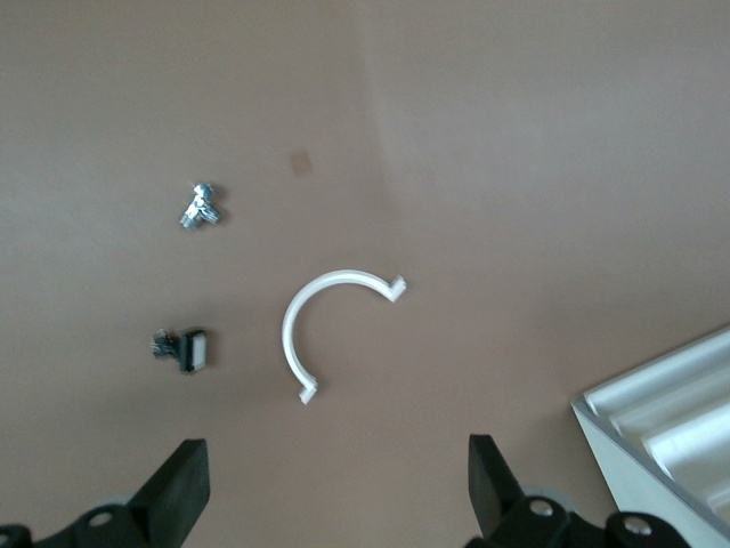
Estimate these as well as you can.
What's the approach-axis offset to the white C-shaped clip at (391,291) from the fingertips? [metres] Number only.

0.389

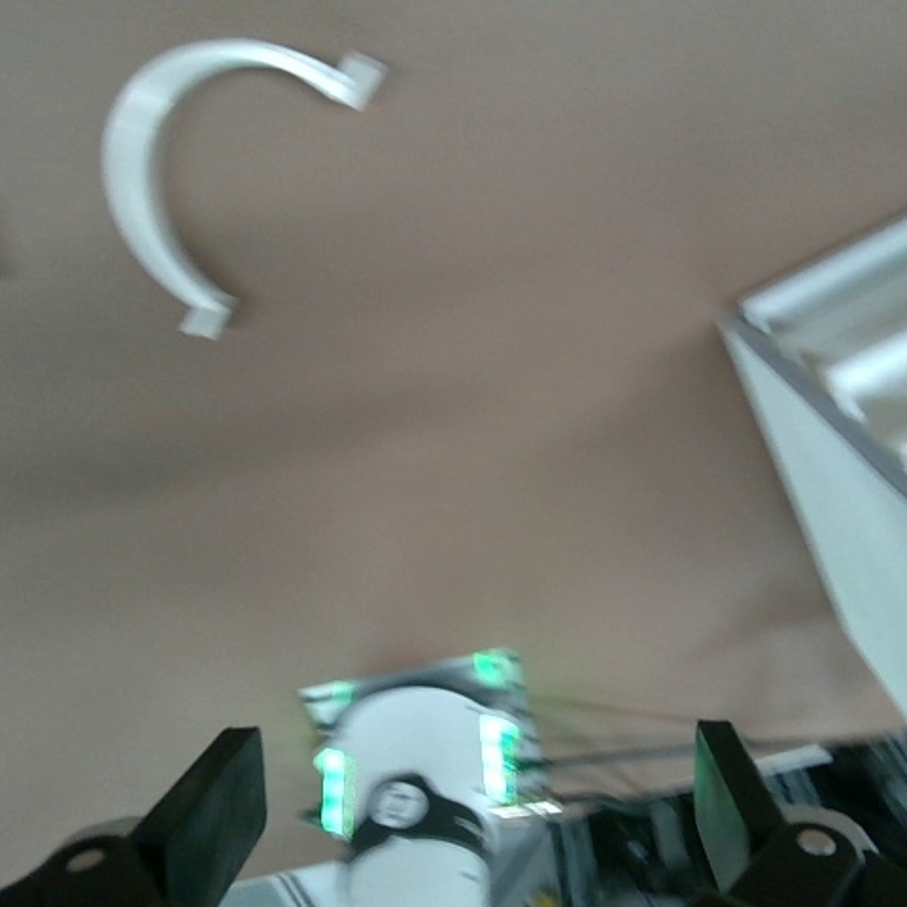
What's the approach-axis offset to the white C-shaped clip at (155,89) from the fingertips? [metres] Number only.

0.268

